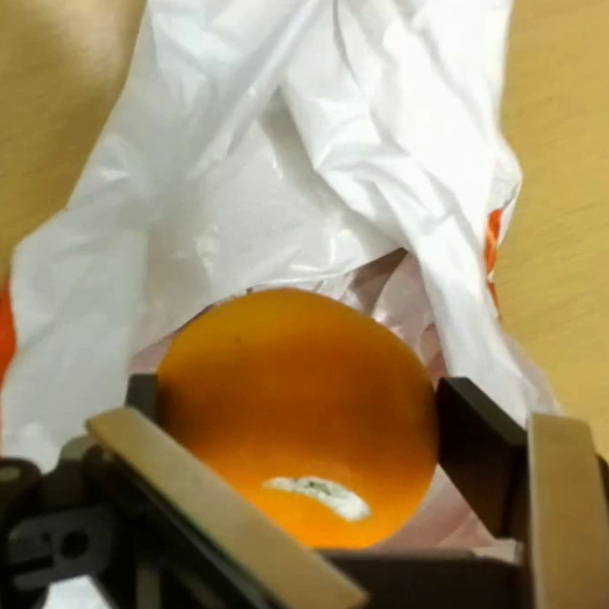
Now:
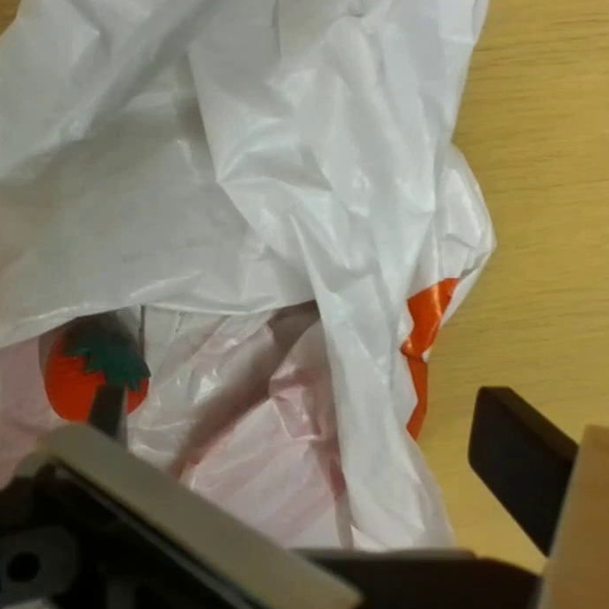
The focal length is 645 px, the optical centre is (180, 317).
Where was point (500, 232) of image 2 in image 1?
[524, 166]
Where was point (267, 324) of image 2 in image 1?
[353, 282]
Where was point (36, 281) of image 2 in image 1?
[175, 280]
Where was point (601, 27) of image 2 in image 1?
out of view
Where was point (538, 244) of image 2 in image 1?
[553, 175]
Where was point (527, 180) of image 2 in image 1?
[530, 125]
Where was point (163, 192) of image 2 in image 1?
[257, 190]
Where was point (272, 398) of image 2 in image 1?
hidden
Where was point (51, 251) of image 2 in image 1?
[182, 255]
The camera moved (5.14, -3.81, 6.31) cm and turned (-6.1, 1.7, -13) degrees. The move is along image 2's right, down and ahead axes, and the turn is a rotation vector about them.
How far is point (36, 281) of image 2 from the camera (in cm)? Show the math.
Same point in image 1: (175, 280)
Lens distortion: small
Corrected for the turn = (175, 280) rotated by (6.1, -1.7, 13) degrees = (172, 209)
Shift in x = 172 - 36 = 136 px
Pixels from centre = 172 - 180 = -8 px
Depth = (focal length × move right - pixels from centre × move ahead) / shift = (645 × 5.14 - (-8) × 6.31) / 136 = (3315.3 - (-50.48)) / 136 = 3365.78 / 136 = 24.7 cm
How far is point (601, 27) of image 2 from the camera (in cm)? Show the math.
Same point in image 1: out of view, so can't triangulate
Depth by eye ≈ 28.1 cm
